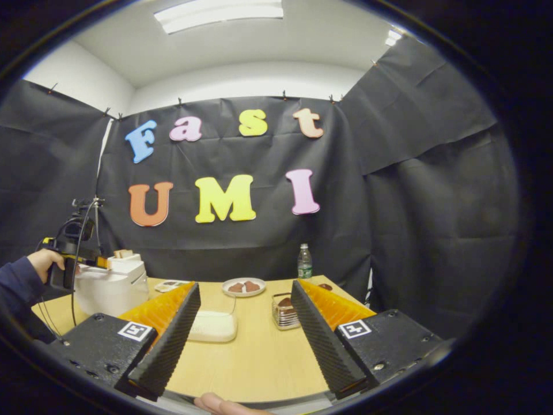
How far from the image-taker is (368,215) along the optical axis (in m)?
1.102

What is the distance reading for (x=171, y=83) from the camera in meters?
1.335

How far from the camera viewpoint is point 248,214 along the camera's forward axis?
3.512 ft

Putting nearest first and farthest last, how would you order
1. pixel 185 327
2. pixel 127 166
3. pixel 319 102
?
pixel 185 327 → pixel 127 166 → pixel 319 102

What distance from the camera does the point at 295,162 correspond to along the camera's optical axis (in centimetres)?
115.8

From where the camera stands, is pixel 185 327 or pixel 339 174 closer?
pixel 185 327

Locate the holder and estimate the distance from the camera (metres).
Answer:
[283,311], 0.427 metres

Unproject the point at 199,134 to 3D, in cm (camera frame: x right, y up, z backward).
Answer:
(-50.0, 57.2, -107.5)

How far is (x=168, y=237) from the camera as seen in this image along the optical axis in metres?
0.940

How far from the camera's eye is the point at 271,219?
1073mm

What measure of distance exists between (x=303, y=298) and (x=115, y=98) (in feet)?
7.026

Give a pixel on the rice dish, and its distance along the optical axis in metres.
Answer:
(213, 325), 0.367 metres

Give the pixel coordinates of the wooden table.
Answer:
[253,357]

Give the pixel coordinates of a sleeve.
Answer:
(8, 282)

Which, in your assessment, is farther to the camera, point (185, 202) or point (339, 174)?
point (339, 174)

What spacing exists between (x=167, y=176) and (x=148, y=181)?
0.137 meters

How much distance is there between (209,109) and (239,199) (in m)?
0.810

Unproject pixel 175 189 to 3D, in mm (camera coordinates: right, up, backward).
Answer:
(-604, 129, -989)

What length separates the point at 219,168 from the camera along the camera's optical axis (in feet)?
3.569

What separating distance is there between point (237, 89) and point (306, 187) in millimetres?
1161

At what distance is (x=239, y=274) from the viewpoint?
0.995 metres

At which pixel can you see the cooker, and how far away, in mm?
(112,285), 294 mm
